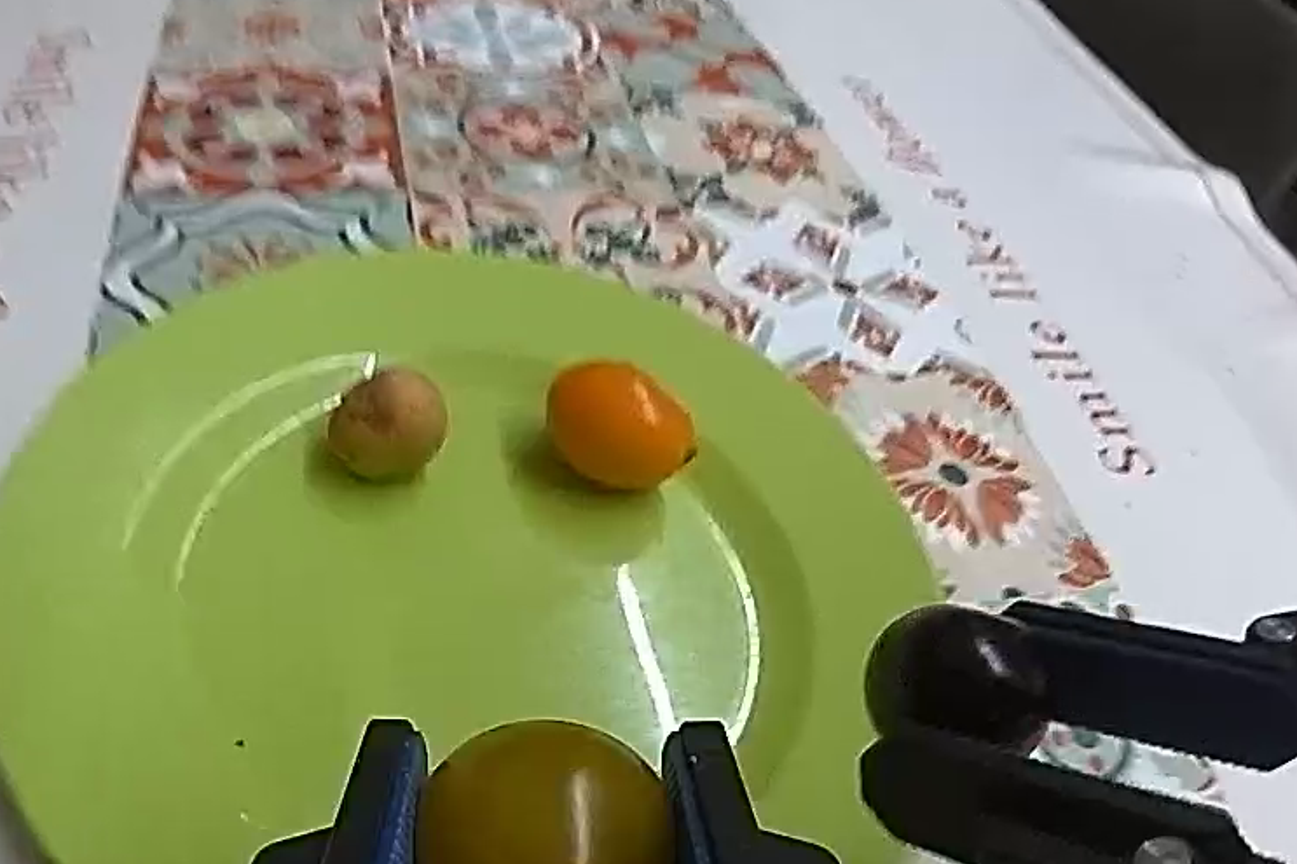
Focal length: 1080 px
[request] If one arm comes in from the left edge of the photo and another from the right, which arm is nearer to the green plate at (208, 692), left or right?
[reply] left
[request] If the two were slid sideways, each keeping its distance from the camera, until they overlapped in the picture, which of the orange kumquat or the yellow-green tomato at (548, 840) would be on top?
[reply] the yellow-green tomato
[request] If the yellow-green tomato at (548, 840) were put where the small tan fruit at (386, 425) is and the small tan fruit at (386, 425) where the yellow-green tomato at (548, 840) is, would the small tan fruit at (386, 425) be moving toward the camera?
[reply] yes
